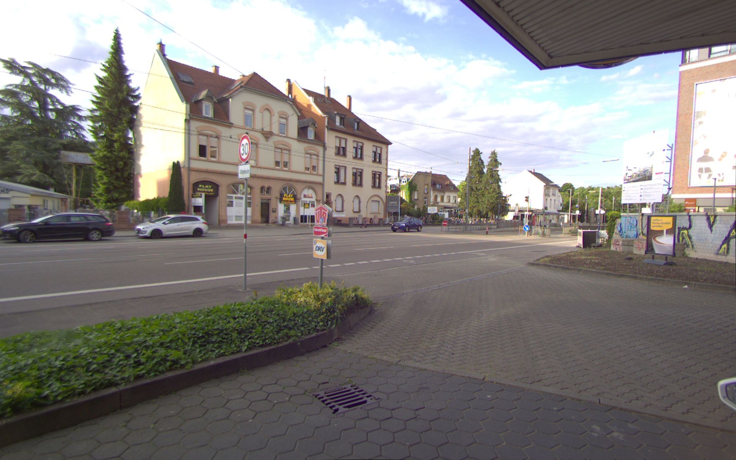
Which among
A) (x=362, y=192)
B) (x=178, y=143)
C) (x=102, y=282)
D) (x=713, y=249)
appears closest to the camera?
(x=102, y=282)

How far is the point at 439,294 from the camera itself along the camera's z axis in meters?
8.29

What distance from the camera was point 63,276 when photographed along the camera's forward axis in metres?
9.40

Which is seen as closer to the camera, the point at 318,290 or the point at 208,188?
the point at 318,290

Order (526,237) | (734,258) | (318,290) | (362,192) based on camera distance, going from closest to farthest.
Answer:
(318,290) < (734,258) < (526,237) < (362,192)

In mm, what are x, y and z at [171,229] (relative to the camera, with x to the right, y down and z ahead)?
(-13040, -241, 24711)

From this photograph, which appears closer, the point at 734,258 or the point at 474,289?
the point at 474,289

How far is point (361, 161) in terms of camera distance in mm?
49774

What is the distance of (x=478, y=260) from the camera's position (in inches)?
600

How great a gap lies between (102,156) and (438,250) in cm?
3767

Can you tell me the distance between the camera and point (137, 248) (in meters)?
15.5

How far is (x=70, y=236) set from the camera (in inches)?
847

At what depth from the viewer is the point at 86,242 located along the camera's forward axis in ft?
60.2

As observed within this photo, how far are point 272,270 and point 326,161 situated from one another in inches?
1381

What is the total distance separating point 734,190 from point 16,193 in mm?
60116

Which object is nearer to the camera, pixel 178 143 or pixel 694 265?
pixel 694 265

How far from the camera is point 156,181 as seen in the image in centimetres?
3618

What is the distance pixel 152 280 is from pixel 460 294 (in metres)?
7.47

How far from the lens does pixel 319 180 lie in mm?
44115

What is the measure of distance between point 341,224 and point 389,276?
32.4 metres

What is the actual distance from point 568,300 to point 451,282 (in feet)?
9.66

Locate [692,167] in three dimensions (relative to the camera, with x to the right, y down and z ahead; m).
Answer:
(27.36, -5.33, 32.14)

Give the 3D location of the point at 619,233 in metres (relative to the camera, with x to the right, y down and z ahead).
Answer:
(14.10, 0.02, 21.43)
